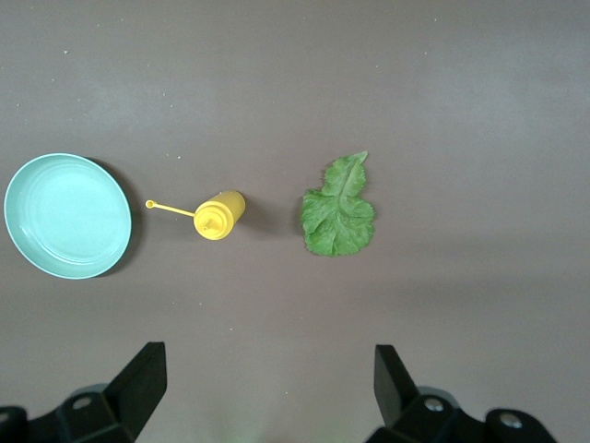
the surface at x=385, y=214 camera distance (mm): 563
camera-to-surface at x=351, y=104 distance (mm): 533
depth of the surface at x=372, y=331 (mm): 600
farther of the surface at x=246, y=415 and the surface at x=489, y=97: surface at x=246, y=415
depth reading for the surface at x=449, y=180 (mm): 551
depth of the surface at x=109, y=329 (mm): 609
